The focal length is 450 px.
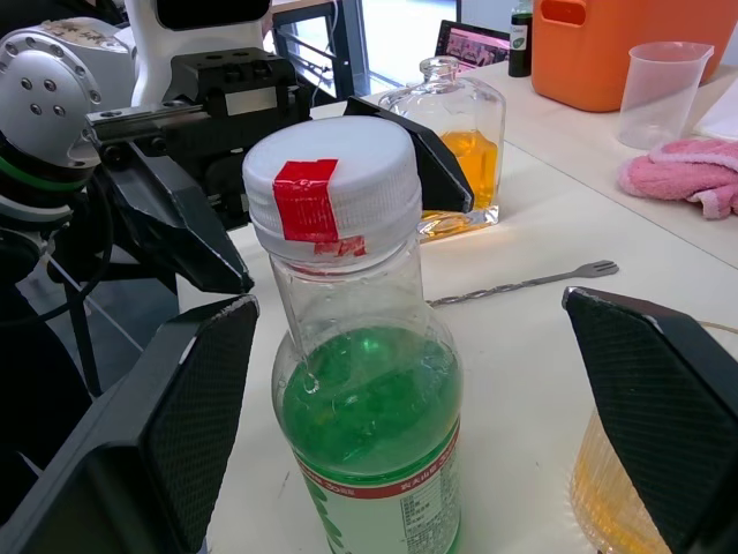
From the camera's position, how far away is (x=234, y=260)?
10.1 centimetres

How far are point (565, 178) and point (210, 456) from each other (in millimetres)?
472

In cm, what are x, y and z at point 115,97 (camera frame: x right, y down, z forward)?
(-12.1, -8.3, 21.3)

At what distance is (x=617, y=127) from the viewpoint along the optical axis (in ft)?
1.684

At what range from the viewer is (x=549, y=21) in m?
0.568

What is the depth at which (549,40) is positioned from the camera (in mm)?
583

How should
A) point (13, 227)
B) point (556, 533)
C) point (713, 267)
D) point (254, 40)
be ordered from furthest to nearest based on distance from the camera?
point (713, 267) > point (13, 227) > point (556, 533) > point (254, 40)

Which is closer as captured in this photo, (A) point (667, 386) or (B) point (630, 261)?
(A) point (667, 386)

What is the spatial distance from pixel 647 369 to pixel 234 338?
0.240 ft

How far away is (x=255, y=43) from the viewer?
0.558 feet

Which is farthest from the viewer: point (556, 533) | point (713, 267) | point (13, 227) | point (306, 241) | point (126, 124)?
point (713, 267)

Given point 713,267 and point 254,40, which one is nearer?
point 254,40

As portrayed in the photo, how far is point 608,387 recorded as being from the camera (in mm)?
86

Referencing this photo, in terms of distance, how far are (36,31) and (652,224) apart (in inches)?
17.45

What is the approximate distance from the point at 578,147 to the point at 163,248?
52.0cm

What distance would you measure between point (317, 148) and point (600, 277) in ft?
1.014

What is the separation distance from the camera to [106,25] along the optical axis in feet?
0.726

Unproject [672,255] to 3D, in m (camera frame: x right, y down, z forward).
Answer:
(0.238, -0.013, 0.352)

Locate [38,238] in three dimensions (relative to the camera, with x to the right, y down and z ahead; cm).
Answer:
(-21.0, -2.2, 28.2)

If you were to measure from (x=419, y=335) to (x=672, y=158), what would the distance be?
40.0 centimetres

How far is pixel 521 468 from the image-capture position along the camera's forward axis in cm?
23.8

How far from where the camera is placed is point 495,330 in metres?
0.313
